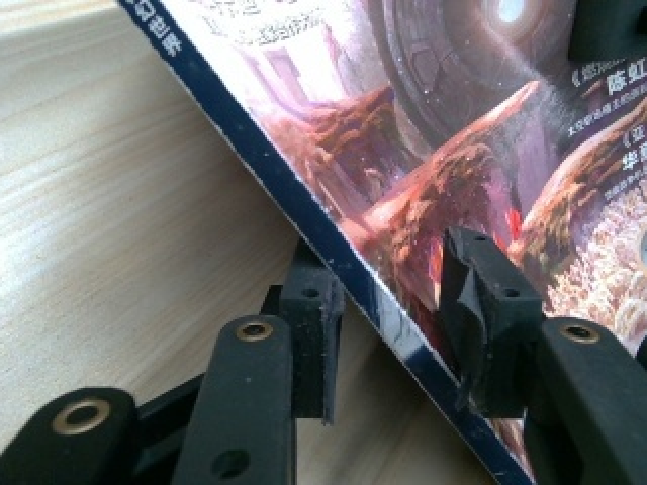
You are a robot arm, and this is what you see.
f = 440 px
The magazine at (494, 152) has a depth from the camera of 0.140 metres.
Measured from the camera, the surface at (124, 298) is 0.138 metres away.
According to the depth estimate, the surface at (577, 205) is 0.159 metres from the camera.
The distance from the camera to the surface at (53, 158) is 0.156 metres.
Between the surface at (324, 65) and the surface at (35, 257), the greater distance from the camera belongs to the surface at (35, 257).
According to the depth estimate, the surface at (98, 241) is 0.145 metres from the camera.
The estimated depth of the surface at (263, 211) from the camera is 0.173 metres.
